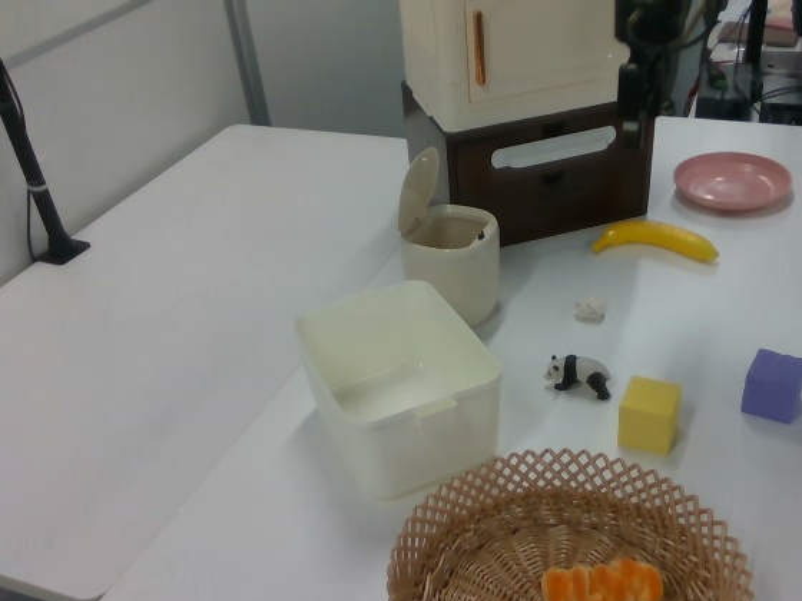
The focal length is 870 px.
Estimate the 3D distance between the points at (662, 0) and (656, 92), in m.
0.135
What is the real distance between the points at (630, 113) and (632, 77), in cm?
4.0
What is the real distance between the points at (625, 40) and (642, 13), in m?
0.035
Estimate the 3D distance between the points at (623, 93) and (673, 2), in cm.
10.7
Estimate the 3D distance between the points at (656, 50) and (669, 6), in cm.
6.9
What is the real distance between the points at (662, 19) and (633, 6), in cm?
3.4
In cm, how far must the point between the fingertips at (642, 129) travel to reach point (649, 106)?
4.4
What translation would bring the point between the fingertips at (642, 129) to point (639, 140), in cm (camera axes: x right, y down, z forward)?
-1.2, 2.4, -4.3
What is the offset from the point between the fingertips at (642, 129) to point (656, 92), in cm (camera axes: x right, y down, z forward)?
2.0, -4.8, 1.0
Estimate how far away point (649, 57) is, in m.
0.981
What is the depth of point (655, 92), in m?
1.075
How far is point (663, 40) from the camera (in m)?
0.963
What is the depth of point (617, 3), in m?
0.960
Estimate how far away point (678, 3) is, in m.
0.950
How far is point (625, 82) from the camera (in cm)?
96.5
